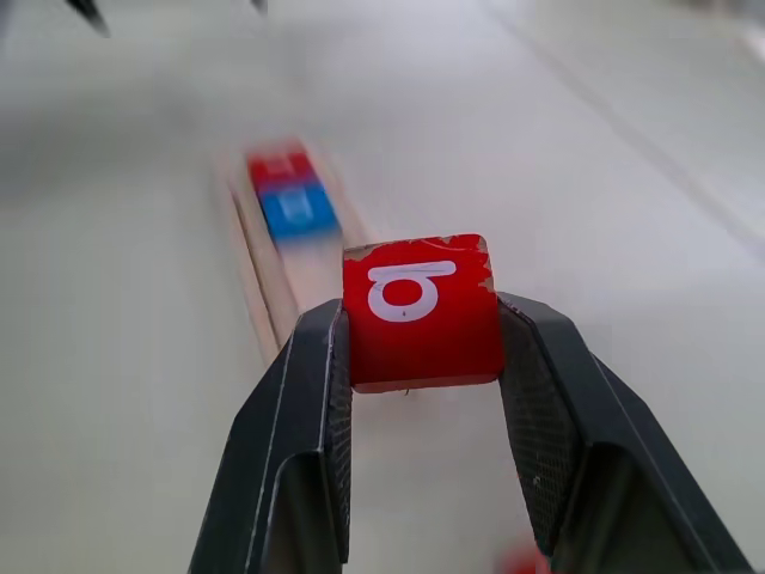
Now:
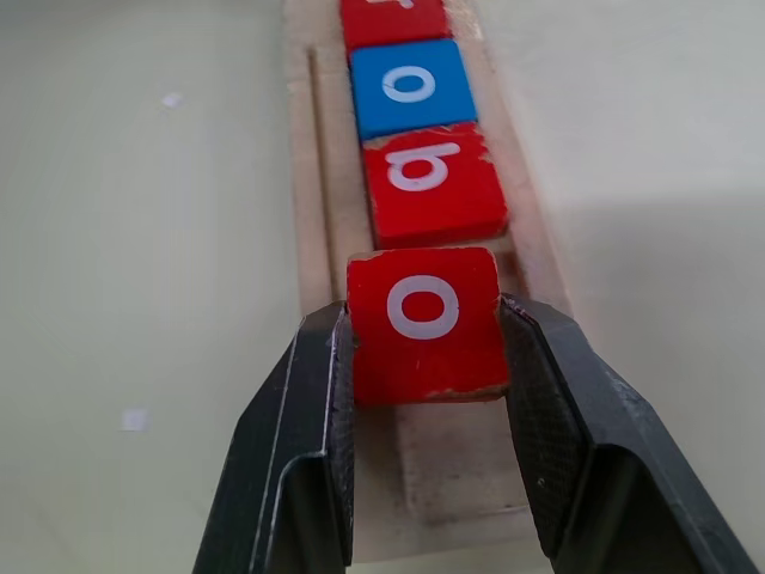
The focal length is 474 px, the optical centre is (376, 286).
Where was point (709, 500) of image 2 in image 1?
on the gripper
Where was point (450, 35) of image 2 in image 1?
[325, 200]
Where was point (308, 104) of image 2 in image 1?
[248, 244]
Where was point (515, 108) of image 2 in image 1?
[367, 235]
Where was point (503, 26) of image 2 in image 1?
[355, 192]
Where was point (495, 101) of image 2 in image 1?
[355, 232]
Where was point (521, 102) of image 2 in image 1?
[370, 231]
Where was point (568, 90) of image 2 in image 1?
[395, 222]
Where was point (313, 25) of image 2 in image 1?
[244, 200]
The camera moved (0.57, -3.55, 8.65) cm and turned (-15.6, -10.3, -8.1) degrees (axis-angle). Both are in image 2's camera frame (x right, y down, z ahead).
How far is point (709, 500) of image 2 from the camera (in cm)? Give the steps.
Match in image 1: it moves with the camera, so can't triangulate
Depth ≈ 5.3 cm
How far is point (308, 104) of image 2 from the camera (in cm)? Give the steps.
Match in image 1: (248, 244)
Lens distortion: small
With the camera's turn undone = (248, 244) rotated by (15.6, 10.3, 8.1) degrees = (348, 98)
Shift in x = 348 − 308 = 40 px
Pixels from centre = 348 − 376 = -28 px
Depth = (focal length × move right − pixels from centre × move ahead) / shift = (474 × 0.57 − (-28) × 8.65) / 40 = (270.18 − (-242.2)) / 40 = 512.38 / 40 = 12.8 cm
